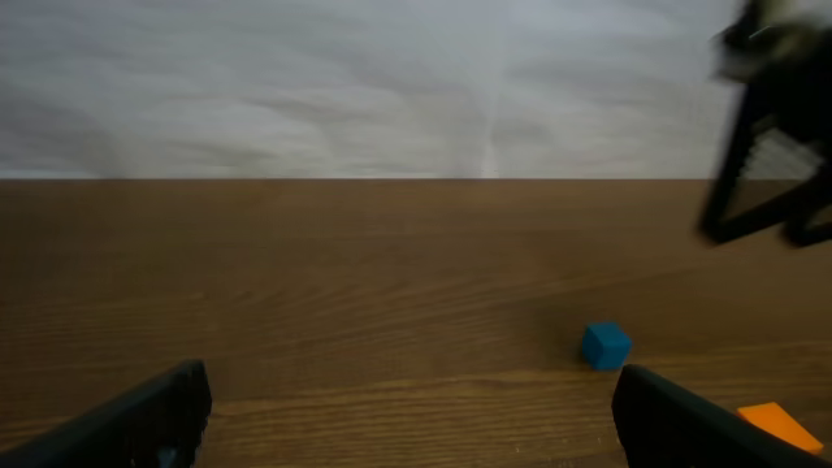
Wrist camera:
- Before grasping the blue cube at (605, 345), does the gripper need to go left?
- Nope.
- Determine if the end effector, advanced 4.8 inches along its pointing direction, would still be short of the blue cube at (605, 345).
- Yep.
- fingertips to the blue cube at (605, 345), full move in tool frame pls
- 5.7 inches to the right / 6.0 inches down / 7.8 inches forward.
